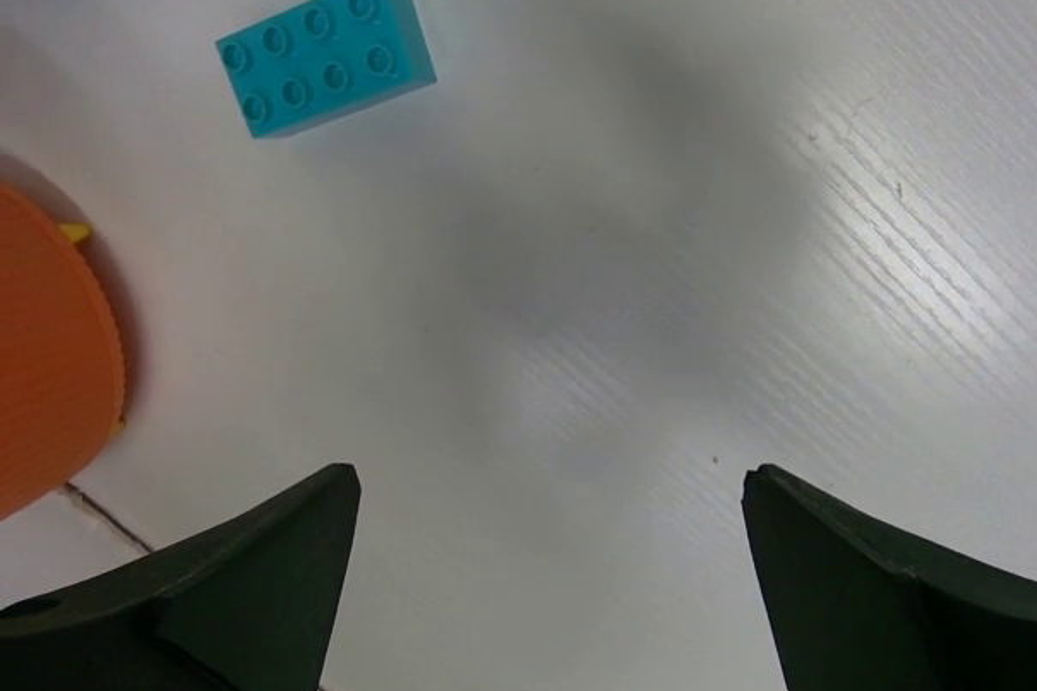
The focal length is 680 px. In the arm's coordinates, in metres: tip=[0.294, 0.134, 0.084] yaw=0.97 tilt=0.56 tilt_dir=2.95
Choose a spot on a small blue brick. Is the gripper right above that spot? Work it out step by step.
Small blue brick: at (345, 52)
Spot straight below the gripper: (619, 348)
Gap right in the image ≈ -0.085 m
Gap up in the image ≈ 0.097 m
Image right, in the arm's axes = (cos(yaw), sin(yaw)) = (cos(0.97), sin(0.97)) = (0.565, 0.825)
Image up, in the arm's axes = (-sin(yaw), cos(yaw)) = (-0.825, 0.565)
Move = gap right × image right + gap up × image up = -0.085 × (0.565, 0.825) + 0.097 × (-0.825, 0.565) = (-0.128, -0.015) m
Goal = tip + move = (0.294, 0.134) + (-0.128, -0.015) = (0.166, 0.119) m
Length of the move = √((-0.128)² + (-0.015)²) = 0.129 m
Lined up (within 0.02 m)? 0.129 ≥ 0.02, so no
